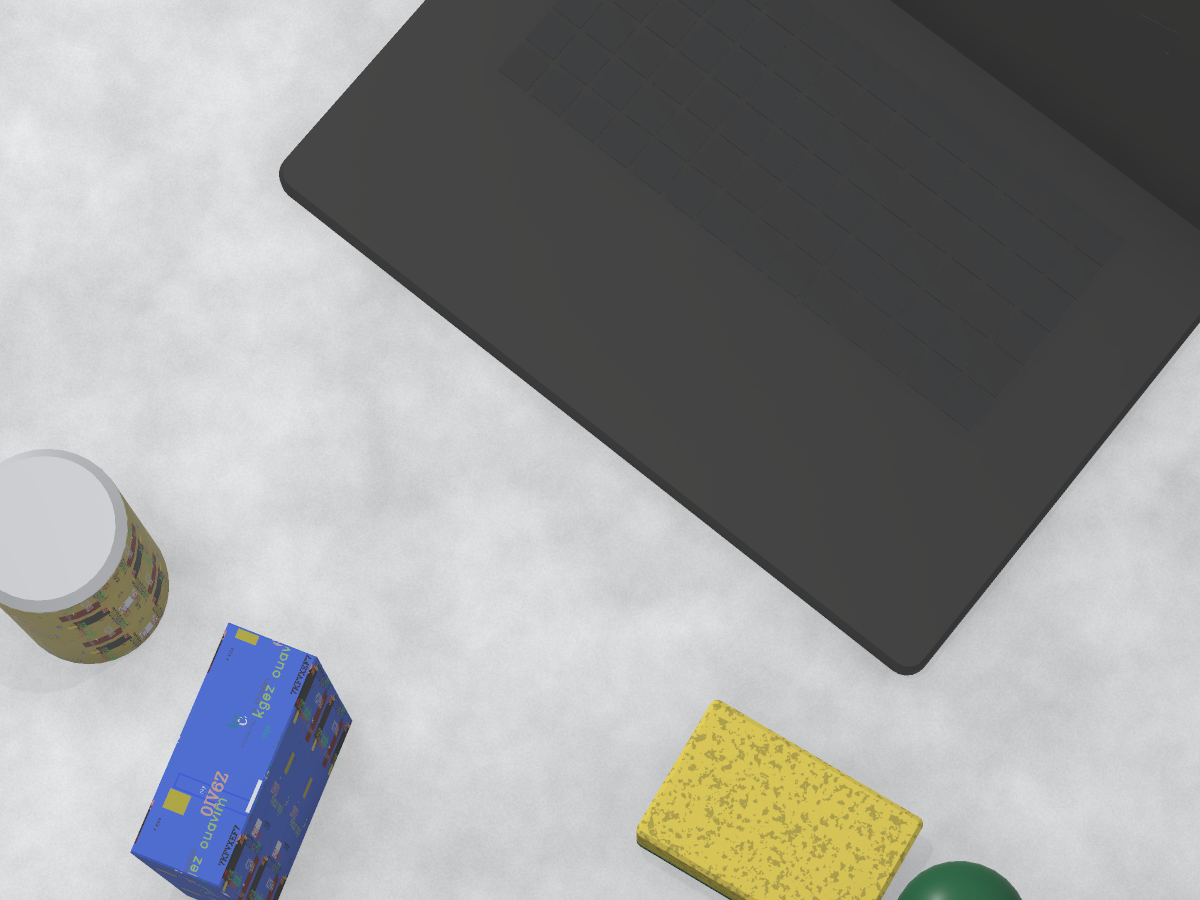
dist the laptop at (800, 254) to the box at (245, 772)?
roughly 1.2 ft
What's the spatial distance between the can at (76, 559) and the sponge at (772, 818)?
roughly 1.0 ft
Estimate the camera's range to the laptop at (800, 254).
roughly 4.5 ft
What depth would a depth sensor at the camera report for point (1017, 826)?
roughly 4.3 ft
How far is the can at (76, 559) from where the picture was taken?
roughly 4.0 ft
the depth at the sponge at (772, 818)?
roughly 4.2 ft
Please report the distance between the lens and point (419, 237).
roughly 4.5 ft
